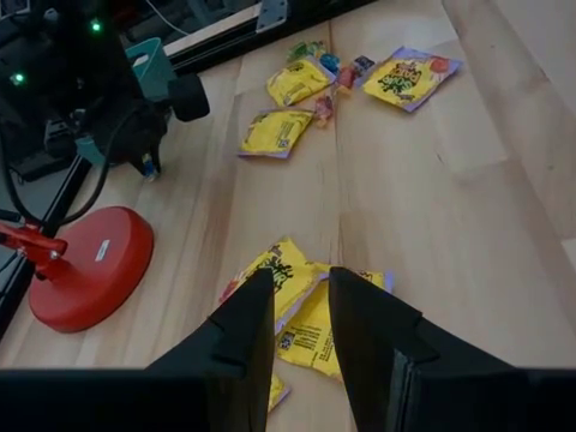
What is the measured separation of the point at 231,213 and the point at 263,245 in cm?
6.4

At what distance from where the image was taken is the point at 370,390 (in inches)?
3.00

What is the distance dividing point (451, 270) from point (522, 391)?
247 millimetres

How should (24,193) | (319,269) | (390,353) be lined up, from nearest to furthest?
(390,353) < (319,269) < (24,193)

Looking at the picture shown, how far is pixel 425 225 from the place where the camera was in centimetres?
29.8

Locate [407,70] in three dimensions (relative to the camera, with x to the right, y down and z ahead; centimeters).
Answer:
(12.2, -15.0, 41.0)

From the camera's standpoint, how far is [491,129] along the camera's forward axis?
333 millimetres

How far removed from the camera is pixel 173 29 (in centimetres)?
304.5

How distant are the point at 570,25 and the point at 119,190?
0.522 m

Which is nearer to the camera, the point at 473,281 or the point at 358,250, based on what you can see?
the point at 473,281

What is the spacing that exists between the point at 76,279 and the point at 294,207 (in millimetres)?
230

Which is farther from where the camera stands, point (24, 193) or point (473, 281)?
point (24, 193)

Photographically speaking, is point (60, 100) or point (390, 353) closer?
point (390, 353)

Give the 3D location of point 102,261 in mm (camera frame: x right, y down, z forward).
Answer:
(-187, 45, 378)

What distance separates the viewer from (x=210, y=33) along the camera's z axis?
70.1cm

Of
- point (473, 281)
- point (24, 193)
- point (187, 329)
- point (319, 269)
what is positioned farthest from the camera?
point (24, 193)

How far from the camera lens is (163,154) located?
0.519 m

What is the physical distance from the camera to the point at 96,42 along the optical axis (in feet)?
1.117

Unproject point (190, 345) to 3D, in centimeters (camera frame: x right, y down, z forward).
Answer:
(-1.6, 2.1, 6.3)

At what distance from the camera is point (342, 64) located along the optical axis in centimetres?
48.6

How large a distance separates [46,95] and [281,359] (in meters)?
0.299

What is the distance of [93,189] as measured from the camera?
53.7 cm

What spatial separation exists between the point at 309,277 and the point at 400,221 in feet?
0.278
